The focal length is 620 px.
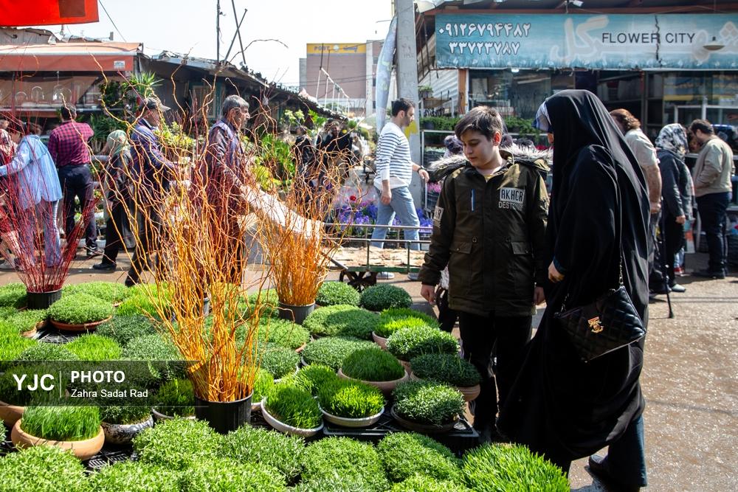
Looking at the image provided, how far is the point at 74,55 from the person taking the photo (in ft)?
40.6

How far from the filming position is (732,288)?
7391 mm

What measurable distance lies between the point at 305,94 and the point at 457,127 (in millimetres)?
17678

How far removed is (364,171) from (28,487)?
379 inches

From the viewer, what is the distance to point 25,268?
421 cm

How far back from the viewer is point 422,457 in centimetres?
233

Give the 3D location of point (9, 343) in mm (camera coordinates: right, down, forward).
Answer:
(-1825, 495, 3150)

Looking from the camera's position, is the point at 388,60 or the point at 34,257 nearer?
the point at 34,257

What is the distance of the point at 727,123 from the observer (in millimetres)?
11094

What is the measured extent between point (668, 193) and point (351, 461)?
574cm

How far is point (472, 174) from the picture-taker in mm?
3230

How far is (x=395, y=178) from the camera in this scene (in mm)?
6586

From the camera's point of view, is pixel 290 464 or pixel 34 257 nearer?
pixel 290 464

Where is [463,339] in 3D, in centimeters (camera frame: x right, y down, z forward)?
(52, 52, 343)

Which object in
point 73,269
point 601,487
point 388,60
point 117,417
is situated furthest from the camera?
point 388,60

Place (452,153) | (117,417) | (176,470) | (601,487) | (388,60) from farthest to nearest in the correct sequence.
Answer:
1. (388,60)
2. (452,153)
3. (601,487)
4. (117,417)
5. (176,470)

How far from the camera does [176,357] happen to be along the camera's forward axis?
3.00m

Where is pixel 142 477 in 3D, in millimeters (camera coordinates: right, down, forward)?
(-743, 761, 2035)

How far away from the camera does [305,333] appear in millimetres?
3881

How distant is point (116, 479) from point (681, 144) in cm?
677

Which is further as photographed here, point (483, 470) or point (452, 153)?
point (452, 153)

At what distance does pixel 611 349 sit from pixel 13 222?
398 centimetres

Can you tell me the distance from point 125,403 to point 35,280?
2.03 meters
